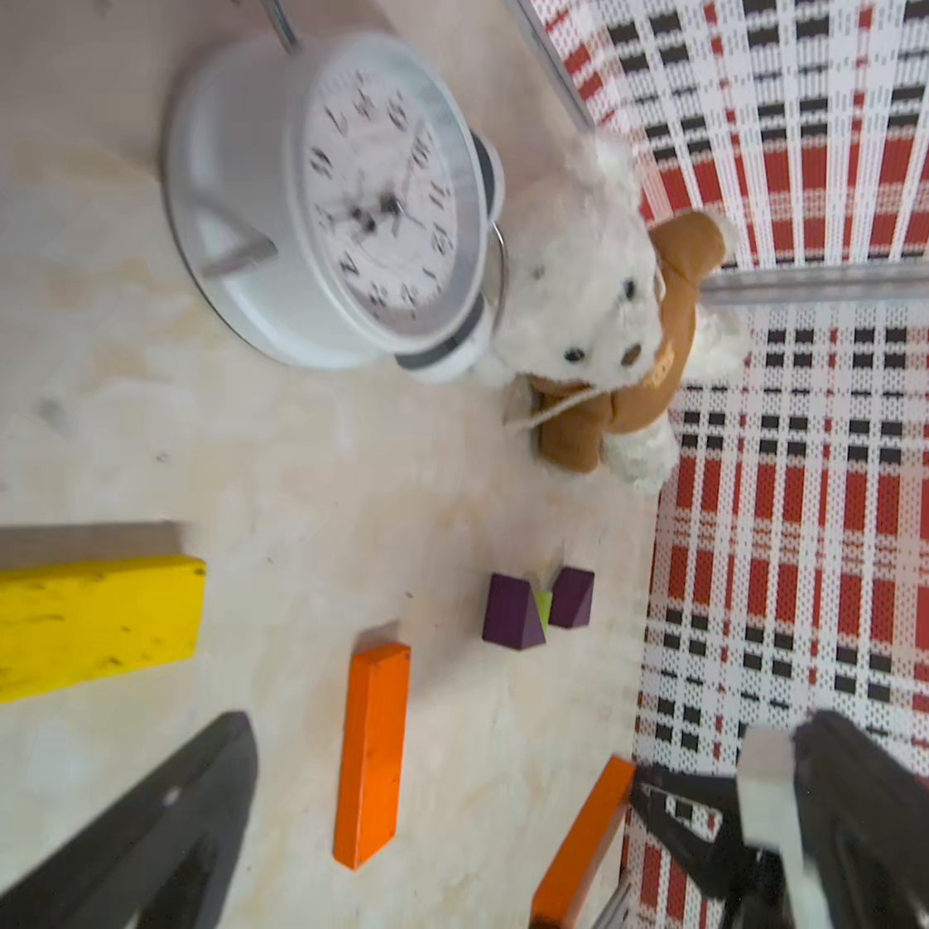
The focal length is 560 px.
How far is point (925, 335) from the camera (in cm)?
67.1
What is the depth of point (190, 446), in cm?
19.0
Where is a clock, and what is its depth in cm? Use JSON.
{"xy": [331, 185], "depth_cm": 18.3}
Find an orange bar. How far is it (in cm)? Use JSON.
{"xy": [381, 668], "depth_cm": 26.4}
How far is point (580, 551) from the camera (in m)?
0.506
